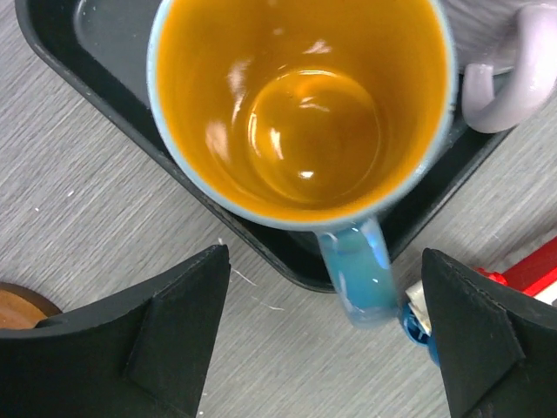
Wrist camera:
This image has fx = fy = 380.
To line the gripper up with the black tray at (85, 35), it needs to move 13.7 centimetres left.
The arm's lateral step to align the jaws with the blue mug at (318, 148) is 0.3 centimetres left.
Looking through the camera, the black tray at (85, 35) is about 21.2 centimetres away.
From the viewpoint of this photo, the blue mug at (318, 148) is 19.4 centimetres away.
